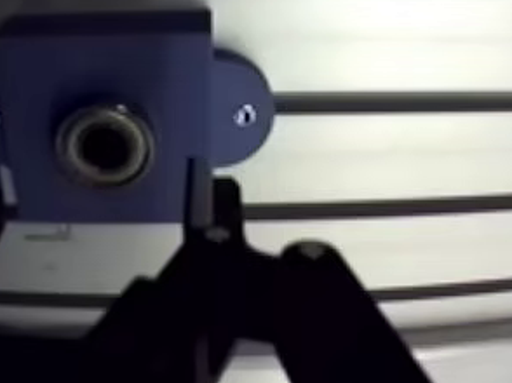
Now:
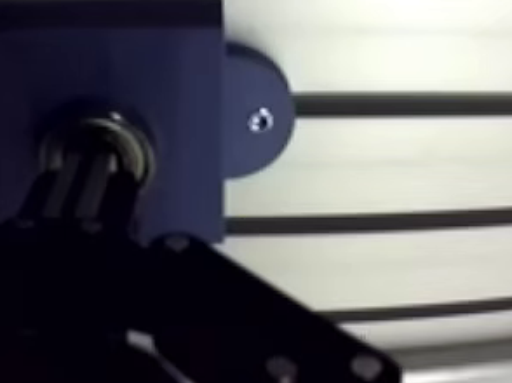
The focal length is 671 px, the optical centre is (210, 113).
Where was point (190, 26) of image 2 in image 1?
[182, 35]
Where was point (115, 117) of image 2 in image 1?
[122, 110]
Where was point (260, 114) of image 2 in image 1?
[244, 110]
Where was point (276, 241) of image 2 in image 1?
[259, 226]
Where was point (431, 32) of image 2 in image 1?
[392, 38]
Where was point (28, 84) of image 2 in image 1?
[45, 84]
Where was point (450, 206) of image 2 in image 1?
[416, 194]
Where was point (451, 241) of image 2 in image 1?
[419, 227]
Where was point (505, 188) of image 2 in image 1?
[466, 179]
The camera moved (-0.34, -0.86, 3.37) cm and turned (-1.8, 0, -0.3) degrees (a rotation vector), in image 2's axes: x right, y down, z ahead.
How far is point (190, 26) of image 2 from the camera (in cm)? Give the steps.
Match in image 1: (182, 35)
Lens distortion: small
With the camera's turn undone = (182, 35) rotated by (1.8, 0, 0.3) degrees = (182, 13)
Parallax in y = 13 - 26 = -13 px
Pixels from centre = 13 - 113 = -100 px
Depth = (focal length · move down - pixels from centre · move ahead) / parallax = (671 · (-0.86) - (-100) · 3.37) / (-13) = (-577.06 - (-337)) / (-13) = -240.06 / (-13) = 18.5 cm
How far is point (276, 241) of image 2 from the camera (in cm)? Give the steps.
Match in image 1: (259, 226)
Lens distortion: small
With the camera's turn undone = (259, 226) rotated by (1.8, 0, 0.3) degrees = (258, 205)
Parallax in y = 205 - 241 = -36 px
Pixels from centre = 205 - 113 = 92 px
Depth = (focal length · move down - pixels from centre · move ahead) / parallax = (671 · (-0.86) - 92 · 3.37) / (-36) = (-577.06 - 310.04) / (-36) = -887.1 / (-36) = 24.6 cm
